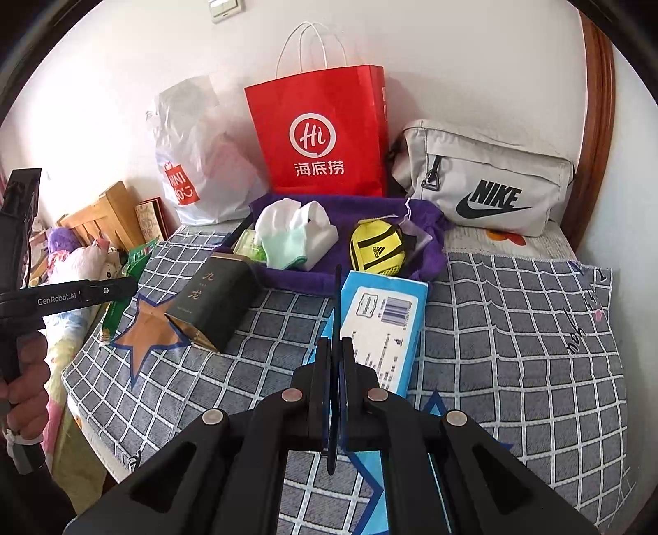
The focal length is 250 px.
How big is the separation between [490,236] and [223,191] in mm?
514

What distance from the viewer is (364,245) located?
14.50 inches

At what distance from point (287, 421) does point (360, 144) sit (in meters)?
0.418

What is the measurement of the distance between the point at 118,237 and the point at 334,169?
1.073 meters

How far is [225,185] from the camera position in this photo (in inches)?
17.42

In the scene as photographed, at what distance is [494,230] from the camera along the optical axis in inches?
15.63

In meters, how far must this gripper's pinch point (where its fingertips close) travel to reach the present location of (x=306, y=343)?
0.171

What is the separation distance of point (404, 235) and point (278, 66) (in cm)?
44.8

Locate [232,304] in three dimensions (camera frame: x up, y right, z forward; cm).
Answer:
(-3.1, -12.9, 30.2)

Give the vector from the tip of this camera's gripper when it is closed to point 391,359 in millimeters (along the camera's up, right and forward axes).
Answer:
(-31, 47, 75)

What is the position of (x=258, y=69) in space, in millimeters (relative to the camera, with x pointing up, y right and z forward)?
(461, -166, 393)

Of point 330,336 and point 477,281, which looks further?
point 477,281

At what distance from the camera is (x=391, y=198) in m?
0.427

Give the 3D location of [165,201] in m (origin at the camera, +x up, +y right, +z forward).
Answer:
(0.288, -0.616, 0.740)

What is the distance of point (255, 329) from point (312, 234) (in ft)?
0.520

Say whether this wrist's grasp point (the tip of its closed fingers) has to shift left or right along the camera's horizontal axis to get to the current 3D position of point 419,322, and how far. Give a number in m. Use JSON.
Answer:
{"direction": "right", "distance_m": 0.079}

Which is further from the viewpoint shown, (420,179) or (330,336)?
(420,179)

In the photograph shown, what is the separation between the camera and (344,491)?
0.170 m

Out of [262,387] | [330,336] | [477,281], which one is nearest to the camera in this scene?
[330,336]

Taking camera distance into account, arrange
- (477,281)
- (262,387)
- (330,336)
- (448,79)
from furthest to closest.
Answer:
(448,79), (477,281), (262,387), (330,336)

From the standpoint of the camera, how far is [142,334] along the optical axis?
324 mm

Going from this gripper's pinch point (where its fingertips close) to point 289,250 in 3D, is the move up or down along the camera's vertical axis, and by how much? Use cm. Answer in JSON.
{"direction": "up", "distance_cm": 7.9}

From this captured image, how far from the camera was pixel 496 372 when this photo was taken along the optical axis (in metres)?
0.216

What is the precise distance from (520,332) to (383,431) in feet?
0.948

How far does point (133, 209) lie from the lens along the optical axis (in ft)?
2.448

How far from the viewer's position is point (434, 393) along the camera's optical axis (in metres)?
0.228

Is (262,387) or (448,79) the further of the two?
(448,79)
